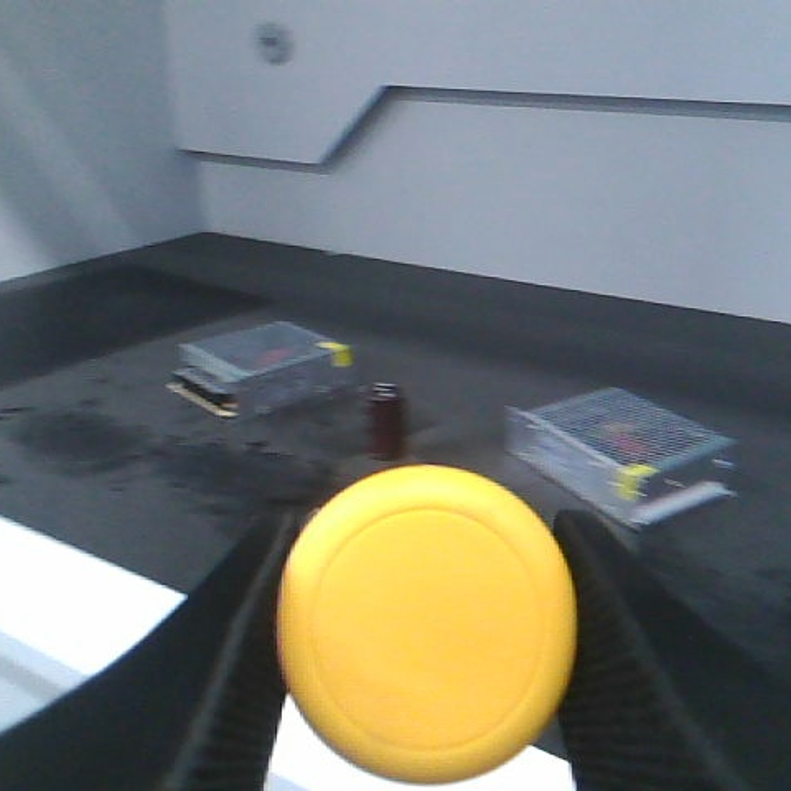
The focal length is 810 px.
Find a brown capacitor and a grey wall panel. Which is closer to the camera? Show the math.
Brown capacitor: at (384, 421), depth ≈ 59.7 cm
Grey wall panel: at (557, 183), depth ≈ 101.5 cm
Depths: 59.7 < 101.5
Closer: brown capacitor
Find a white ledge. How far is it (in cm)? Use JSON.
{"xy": [14, 577], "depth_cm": 43.1}
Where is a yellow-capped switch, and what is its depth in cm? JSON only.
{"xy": [425, 620], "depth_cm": 9.6}
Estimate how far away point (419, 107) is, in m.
1.065
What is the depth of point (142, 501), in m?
0.547
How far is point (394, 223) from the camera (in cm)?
115.0
